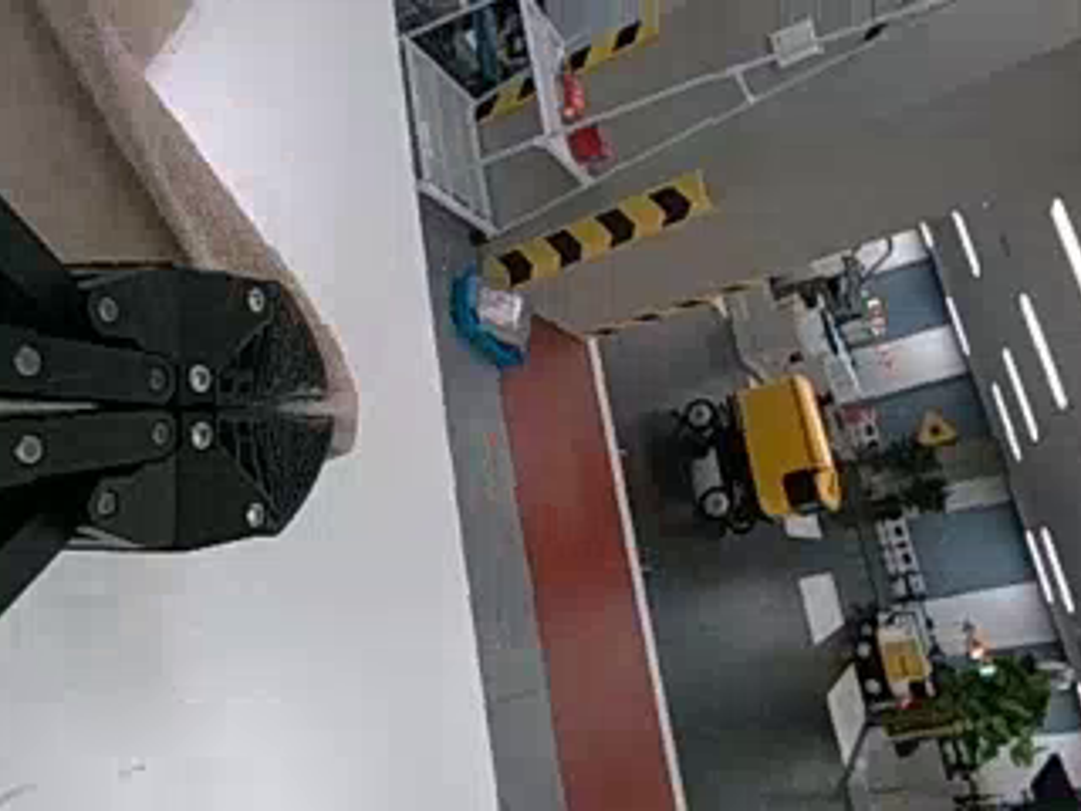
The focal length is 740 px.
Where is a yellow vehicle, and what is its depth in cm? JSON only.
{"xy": [761, 464], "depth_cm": 399.4}
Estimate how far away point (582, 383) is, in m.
3.112
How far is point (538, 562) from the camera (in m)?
2.347
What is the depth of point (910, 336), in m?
13.610
